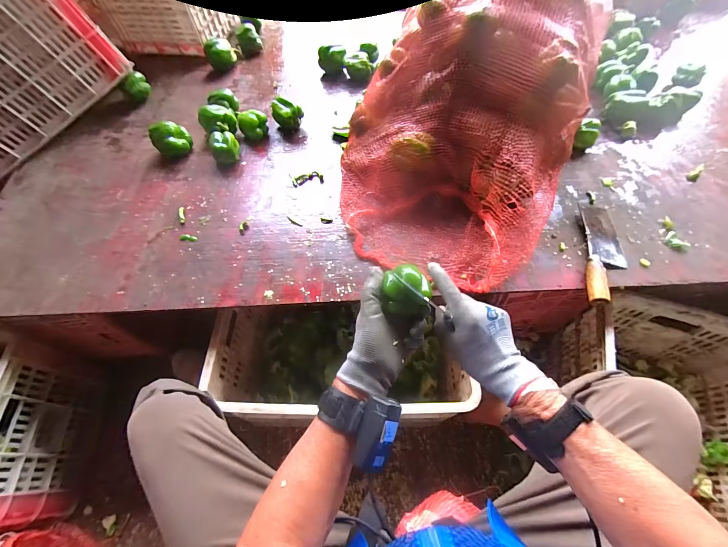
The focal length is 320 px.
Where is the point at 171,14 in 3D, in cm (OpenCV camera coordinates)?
(-62.3, -83.8, 103.7)

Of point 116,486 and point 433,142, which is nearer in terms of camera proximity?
point 433,142

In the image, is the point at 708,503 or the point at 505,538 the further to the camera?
the point at 708,503

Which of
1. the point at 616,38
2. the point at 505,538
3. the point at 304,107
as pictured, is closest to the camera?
the point at 505,538

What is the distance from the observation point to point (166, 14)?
1.035 meters

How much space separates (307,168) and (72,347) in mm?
718

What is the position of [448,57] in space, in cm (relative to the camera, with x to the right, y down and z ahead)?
(16.0, -41.2, 60.9)

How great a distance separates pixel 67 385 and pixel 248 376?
44.0 centimetres

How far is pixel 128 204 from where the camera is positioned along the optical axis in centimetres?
74.8

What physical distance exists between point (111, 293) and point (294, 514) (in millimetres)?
565

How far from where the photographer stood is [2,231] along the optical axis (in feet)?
2.359

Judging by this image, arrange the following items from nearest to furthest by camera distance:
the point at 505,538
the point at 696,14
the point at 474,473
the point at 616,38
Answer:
the point at 505,538
the point at 474,473
the point at 616,38
the point at 696,14

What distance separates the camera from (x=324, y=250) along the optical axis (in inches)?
26.31

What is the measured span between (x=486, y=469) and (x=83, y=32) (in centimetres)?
143.4

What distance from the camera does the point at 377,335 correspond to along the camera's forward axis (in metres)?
0.363

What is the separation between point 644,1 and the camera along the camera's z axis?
1.111 meters

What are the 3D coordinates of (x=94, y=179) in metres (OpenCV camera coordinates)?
(-0.661, -0.231, 0.784)

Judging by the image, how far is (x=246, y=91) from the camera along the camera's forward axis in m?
0.965

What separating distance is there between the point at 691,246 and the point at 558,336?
13.41 inches

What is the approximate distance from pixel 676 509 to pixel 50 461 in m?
1.074

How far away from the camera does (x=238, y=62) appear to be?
1.056m

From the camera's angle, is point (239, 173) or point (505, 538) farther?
point (239, 173)

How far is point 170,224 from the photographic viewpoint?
71.4 centimetres
